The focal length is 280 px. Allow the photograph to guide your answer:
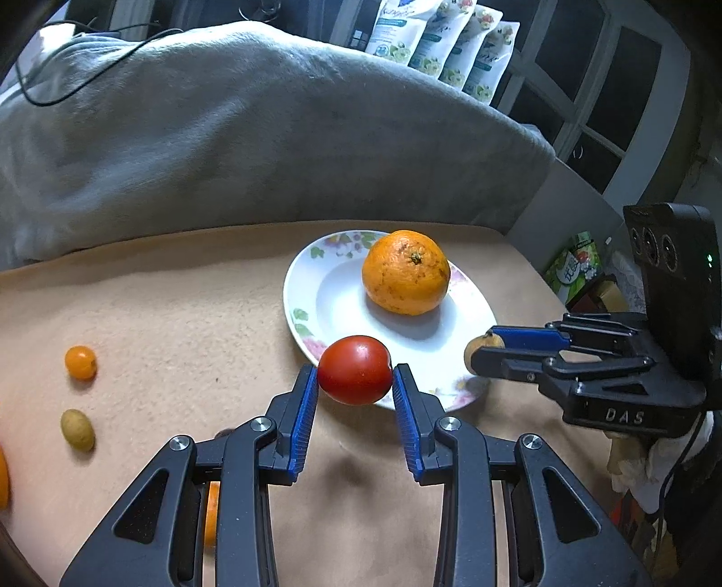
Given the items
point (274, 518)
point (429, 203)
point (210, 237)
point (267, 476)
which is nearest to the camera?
point (267, 476)

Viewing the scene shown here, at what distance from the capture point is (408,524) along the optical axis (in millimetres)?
125

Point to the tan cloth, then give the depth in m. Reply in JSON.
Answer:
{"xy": [180, 325], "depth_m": 0.172}

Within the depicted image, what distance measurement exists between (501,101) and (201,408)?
4.978 feet

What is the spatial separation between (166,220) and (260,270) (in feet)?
0.315

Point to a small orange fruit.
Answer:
[81, 361]

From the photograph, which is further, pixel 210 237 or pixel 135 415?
pixel 210 237

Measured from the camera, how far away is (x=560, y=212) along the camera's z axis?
1.497 feet

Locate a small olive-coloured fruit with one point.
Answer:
(77,429)

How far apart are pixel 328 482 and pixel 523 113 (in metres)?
1.640

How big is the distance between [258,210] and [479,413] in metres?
0.251

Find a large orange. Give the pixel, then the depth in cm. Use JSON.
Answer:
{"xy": [404, 272], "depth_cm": 19.9}

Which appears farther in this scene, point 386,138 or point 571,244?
point 571,244

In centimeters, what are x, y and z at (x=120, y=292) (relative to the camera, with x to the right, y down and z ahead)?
(-19.4, -0.5, 16.7)

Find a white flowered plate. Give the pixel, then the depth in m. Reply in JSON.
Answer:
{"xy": [315, 289], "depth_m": 0.210}

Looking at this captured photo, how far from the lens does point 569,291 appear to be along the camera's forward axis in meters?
0.590

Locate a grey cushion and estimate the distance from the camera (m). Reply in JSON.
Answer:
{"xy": [225, 135], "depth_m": 0.159}

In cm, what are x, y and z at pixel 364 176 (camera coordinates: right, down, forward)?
(0.8, -11.9, 25.1)

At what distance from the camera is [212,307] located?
191mm

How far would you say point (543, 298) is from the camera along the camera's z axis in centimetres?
33.4

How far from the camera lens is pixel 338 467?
5.64 inches

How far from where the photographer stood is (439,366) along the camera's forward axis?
0.205 metres

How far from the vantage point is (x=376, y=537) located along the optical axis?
11.6 centimetres
